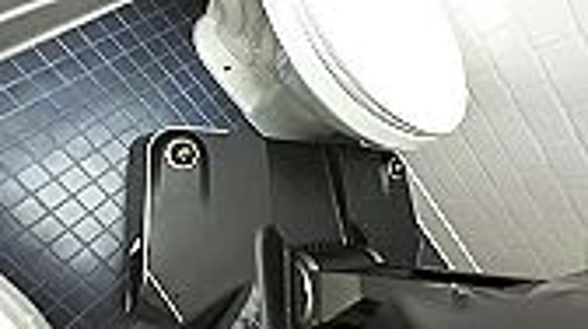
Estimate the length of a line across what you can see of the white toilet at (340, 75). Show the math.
True size ≈ 62.7 cm
Edges: (215, 75), (463, 75)
Size in pixels = 463 - 215 = 248 px
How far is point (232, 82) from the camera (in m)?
0.894
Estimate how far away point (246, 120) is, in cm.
93.3
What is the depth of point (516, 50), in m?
0.681
